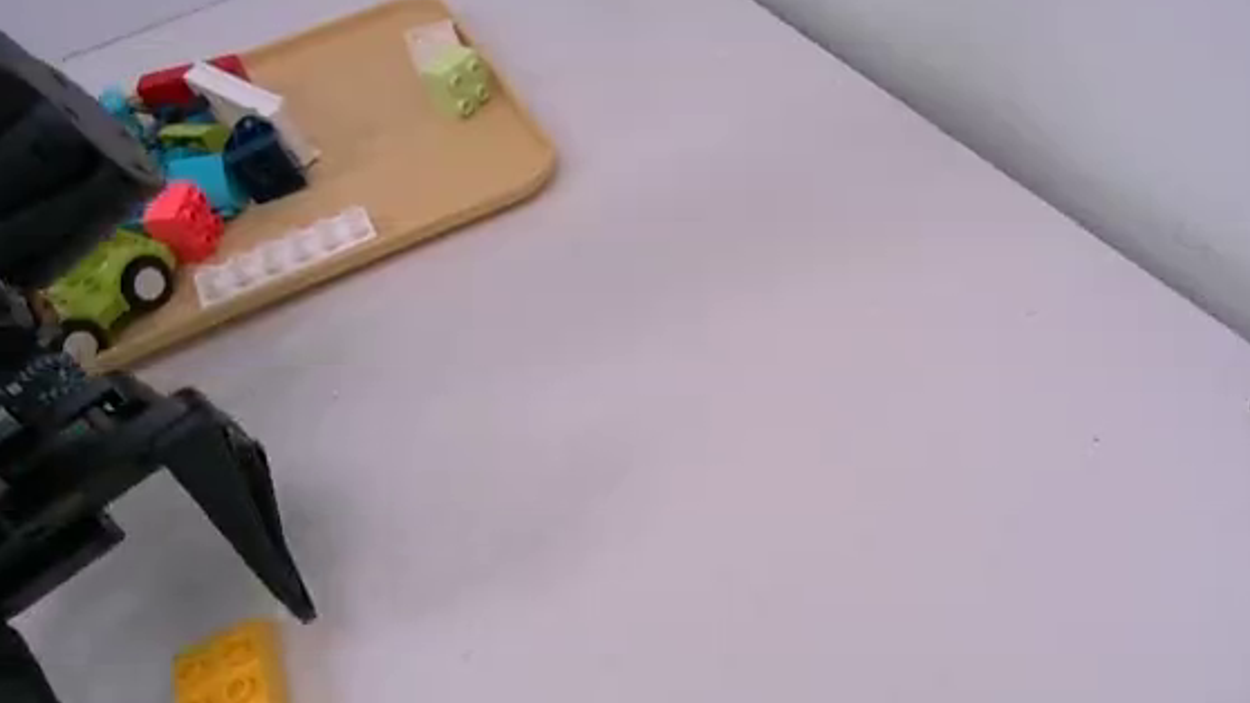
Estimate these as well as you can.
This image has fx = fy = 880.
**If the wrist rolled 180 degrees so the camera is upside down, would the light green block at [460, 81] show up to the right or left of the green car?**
left

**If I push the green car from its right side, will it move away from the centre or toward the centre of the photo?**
away from the centre

